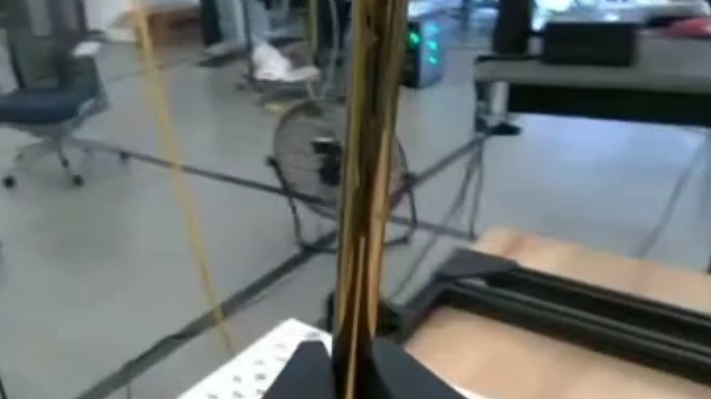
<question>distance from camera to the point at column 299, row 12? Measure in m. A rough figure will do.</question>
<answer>The distance from the camera to the point at column 299, row 12 is 4.8 metres.</answer>
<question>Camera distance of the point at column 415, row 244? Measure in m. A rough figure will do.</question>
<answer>The camera sees the point at column 415, row 244 at a depth of 2.6 metres.</answer>
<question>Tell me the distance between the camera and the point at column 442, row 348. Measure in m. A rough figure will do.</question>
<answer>The scene depth at the point at column 442, row 348 is 0.5 metres.</answer>
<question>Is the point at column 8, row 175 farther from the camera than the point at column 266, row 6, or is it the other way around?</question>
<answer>Depth comparison of the point at column 8, row 175 and the point at column 266, row 6: the farther is the point at column 266, row 6.</answer>
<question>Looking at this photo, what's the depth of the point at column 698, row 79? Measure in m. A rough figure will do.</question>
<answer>Looking through the camera, the point at column 698, row 79 is about 0.8 metres away.</answer>
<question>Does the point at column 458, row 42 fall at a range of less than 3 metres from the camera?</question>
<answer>no</answer>
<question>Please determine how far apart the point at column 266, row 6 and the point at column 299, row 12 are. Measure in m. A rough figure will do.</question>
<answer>The Euclidean distance from the point at column 266, row 6 to the point at column 299, row 12 measures 0.3 metres.</answer>
